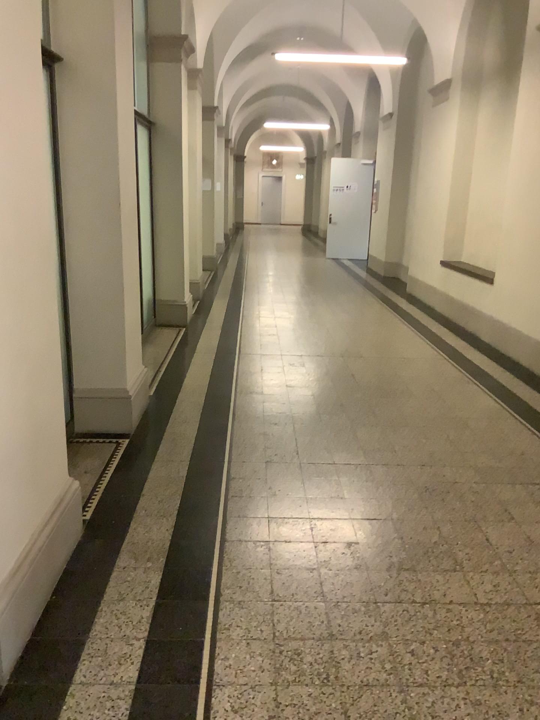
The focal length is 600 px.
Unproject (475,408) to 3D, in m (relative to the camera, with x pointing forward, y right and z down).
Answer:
(4.36, 1.51, 0.41)

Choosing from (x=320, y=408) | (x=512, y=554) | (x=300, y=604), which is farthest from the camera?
(x=320, y=408)

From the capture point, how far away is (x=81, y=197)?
137 inches

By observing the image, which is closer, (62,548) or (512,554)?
(62,548)

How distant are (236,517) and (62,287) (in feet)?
5.86

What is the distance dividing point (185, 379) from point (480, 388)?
7.68 ft

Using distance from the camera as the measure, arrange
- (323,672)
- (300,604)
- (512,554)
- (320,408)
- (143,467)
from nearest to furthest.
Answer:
(323,672) → (300,604) → (512,554) → (143,467) → (320,408)

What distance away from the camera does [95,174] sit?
11.3 ft

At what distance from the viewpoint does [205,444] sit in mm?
3633

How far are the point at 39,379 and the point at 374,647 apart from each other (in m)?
1.51

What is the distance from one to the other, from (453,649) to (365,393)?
102 inches

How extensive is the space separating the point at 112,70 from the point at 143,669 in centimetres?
296

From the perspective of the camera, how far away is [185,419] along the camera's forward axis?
3990mm

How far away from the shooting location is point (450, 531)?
279 centimetres

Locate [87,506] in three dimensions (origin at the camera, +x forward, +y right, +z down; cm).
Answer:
(286, -87, 74)

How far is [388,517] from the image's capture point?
289 cm

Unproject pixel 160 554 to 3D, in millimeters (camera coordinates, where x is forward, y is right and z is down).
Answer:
(2545, -464, 862)

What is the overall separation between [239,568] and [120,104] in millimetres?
2548

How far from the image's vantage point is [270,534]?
2.71 metres

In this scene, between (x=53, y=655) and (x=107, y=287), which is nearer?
(x=53, y=655)

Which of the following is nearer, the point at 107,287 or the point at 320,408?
the point at 107,287

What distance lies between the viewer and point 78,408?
12.3 ft

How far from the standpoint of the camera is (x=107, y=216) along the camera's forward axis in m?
3.51
